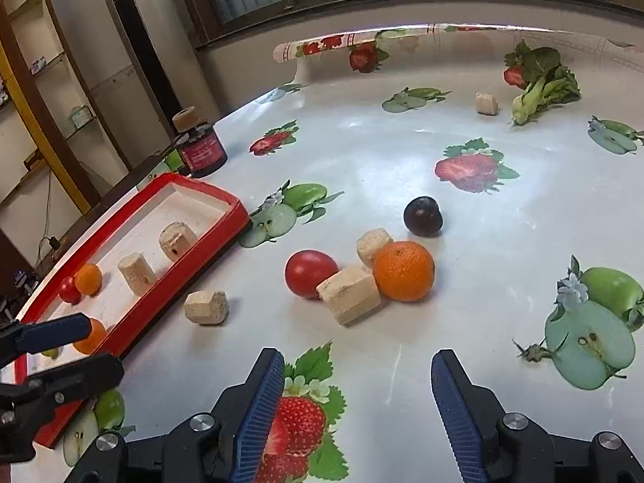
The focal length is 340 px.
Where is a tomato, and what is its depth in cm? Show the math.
Pixel: (308, 268)
Edge pixels: (293, 292), (322, 252)
Size in pixels = sqrt((322 - 293)^2 + (292 - 252)^2) = 49 px
Actual size: about 3.1 cm
Depth = focal length * actual size / size in pixels = 340 * 3.1 / 49 = 21.5 cm
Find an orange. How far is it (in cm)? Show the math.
Pixel: (403, 270)
Edge pixels: (373, 271), (434, 271)
Size in pixels = 434 - 373 = 61 px
Actual size: about 3.5 cm
Depth = focal length * actual size / size in pixels = 340 * 3.5 / 61 = 19.5 cm
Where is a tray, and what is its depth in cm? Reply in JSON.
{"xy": [209, 211], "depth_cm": 33.6}
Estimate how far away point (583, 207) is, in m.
0.222
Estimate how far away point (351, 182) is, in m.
0.308
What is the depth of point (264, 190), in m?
0.340
